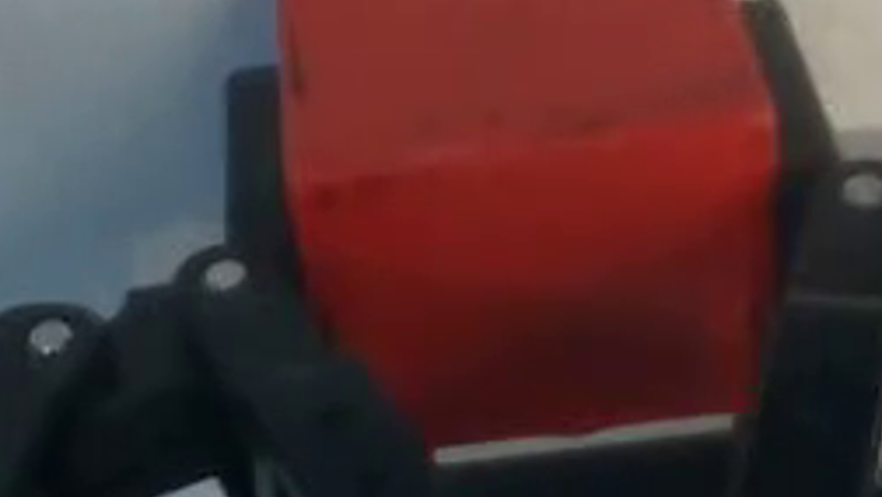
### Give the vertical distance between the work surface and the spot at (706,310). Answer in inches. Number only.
2.1

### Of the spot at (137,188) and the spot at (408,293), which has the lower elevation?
spot at (137,188)

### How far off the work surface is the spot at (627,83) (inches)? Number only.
1.6

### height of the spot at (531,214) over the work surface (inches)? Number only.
2.1

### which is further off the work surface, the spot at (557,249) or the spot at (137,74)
spot at (557,249)

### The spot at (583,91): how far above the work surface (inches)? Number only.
1.6

